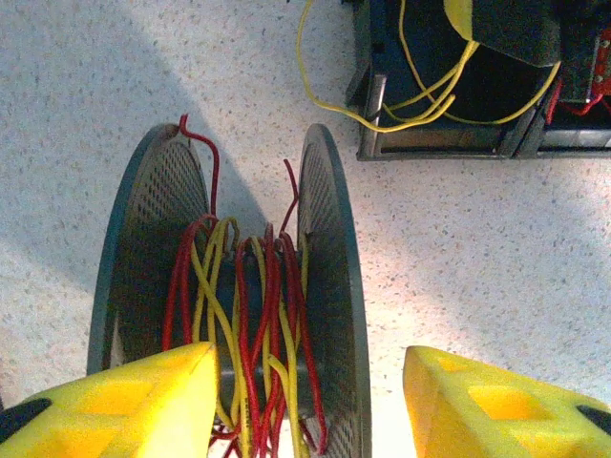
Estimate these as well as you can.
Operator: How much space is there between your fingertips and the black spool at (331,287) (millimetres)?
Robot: 29mm
